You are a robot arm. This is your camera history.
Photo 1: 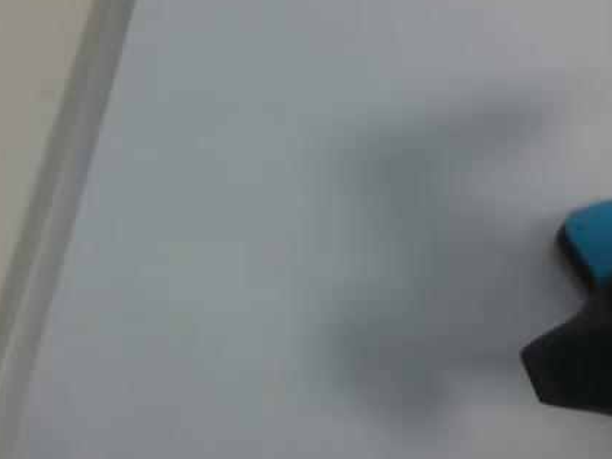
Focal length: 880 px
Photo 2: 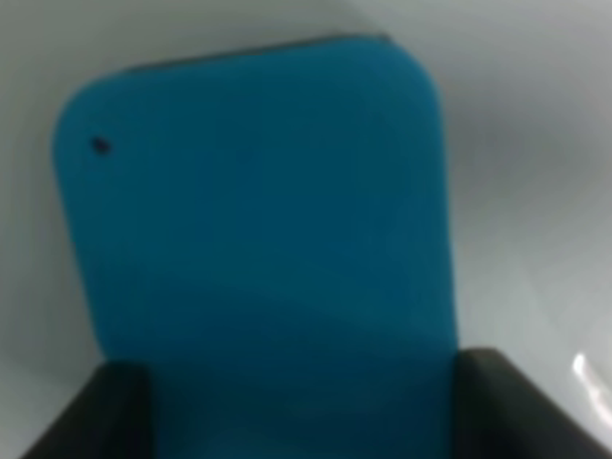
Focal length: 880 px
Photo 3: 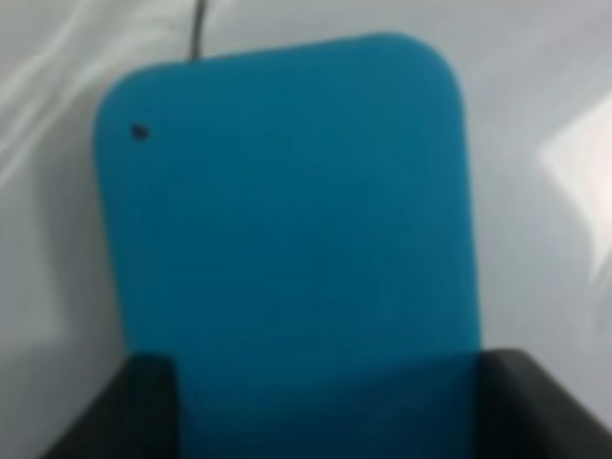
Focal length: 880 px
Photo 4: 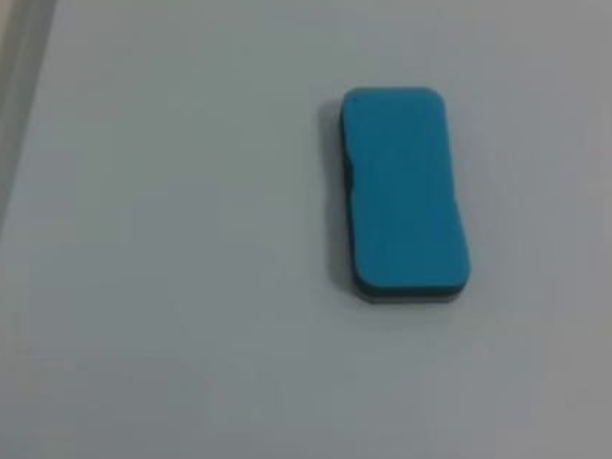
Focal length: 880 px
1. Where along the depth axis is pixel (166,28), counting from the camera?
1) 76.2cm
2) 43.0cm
2) 43.0cm
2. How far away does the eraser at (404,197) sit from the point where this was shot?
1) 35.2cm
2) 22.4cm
1) 35.2cm
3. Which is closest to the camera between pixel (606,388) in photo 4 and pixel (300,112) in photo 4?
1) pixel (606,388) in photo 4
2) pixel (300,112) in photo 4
1) pixel (606,388) in photo 4
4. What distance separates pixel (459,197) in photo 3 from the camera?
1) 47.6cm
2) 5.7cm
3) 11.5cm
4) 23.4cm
3) 11.5cm
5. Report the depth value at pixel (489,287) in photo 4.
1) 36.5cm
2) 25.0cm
1) 36.5cm
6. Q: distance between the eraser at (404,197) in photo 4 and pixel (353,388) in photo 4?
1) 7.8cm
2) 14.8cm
1) 7.8cm
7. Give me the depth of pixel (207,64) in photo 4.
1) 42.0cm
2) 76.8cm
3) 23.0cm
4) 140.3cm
1) 42.0cm
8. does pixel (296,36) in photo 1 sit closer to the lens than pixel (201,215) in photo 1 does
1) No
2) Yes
1) No
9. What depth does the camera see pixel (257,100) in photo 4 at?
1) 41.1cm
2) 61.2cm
1) 41.1cm
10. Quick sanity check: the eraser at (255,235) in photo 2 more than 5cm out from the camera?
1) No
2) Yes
2) Yes
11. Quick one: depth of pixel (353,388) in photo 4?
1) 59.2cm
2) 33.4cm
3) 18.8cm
2) 33.4cm
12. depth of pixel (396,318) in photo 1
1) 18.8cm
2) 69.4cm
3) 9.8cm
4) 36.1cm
4) 36.1cm
